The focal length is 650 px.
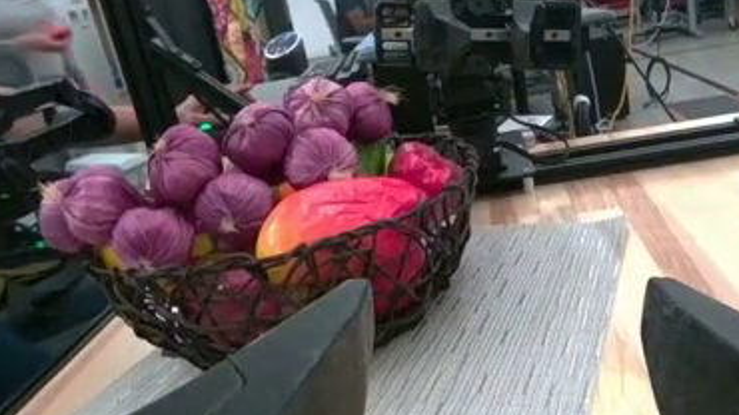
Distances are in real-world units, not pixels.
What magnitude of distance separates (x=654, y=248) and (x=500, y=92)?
262 millimetres

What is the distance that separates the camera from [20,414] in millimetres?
504

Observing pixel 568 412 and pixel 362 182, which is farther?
pixel 362 182

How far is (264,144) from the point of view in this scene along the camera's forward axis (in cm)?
44.2

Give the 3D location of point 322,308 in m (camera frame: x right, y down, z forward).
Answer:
(-0.006, 0.014, 0.095)

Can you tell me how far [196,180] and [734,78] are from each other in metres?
4.553

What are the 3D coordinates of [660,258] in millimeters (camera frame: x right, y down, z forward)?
(238, 42, 505)

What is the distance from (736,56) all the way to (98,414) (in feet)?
17.652

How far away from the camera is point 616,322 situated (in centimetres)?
43.5

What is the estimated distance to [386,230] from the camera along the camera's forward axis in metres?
0.403

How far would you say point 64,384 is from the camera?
1.753 feet

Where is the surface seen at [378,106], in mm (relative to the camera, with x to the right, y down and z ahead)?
(8, -78, 501)

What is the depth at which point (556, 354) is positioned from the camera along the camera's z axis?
1.362ft

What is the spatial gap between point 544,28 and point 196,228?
33.1 cm

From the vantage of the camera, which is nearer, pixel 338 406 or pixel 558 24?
pixel 338 406

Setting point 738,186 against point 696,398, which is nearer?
point 696,398

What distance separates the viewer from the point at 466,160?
1.684 ft

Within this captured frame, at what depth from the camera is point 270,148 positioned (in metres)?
0.443

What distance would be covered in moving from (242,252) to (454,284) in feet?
0.693

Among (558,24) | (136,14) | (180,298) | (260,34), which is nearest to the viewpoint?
(180,298)

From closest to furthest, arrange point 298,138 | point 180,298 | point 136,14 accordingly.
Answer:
point 180,298 → point 298,138 → point 136,14

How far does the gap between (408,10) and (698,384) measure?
0.537 meters

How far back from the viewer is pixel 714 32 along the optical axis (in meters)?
5.434
